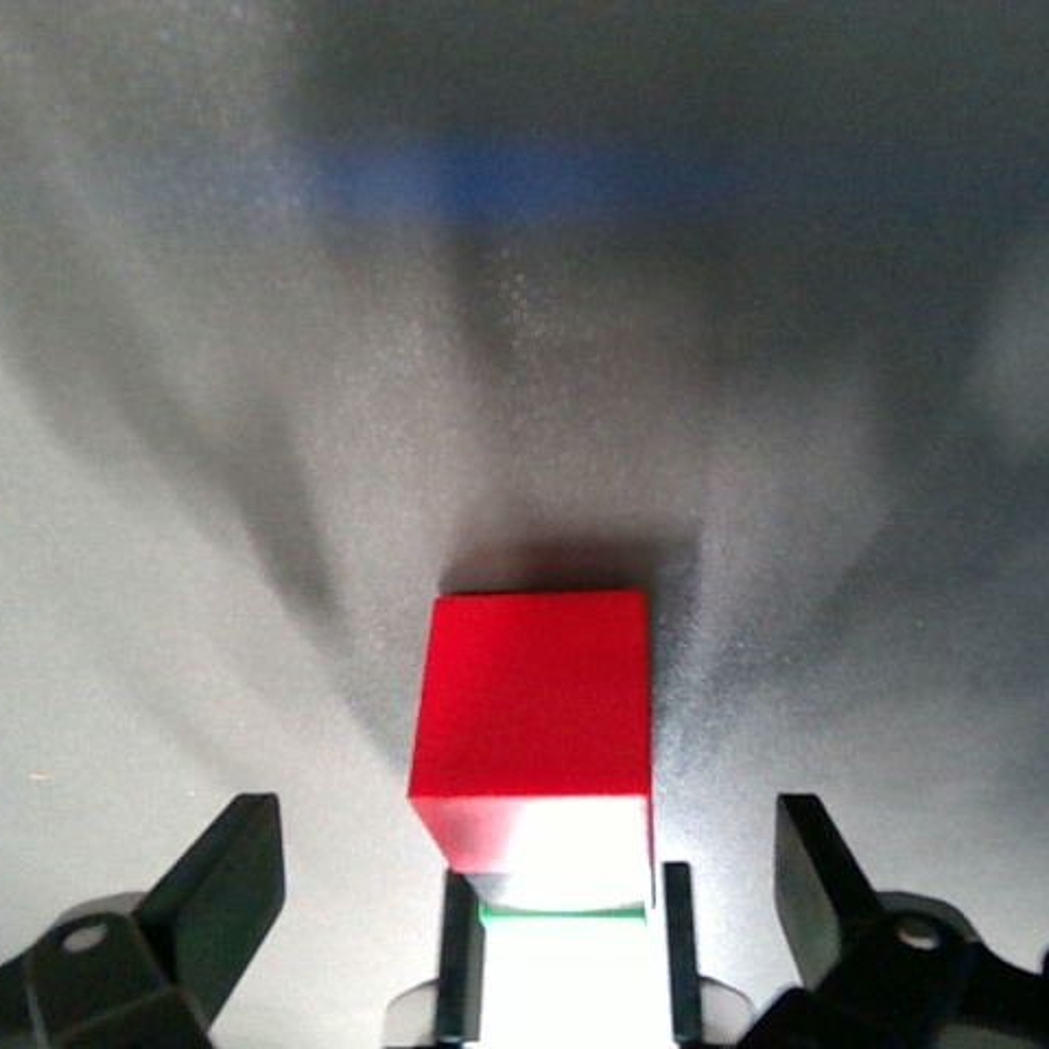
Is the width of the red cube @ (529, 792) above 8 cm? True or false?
false

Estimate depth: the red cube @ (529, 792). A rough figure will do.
12 cm

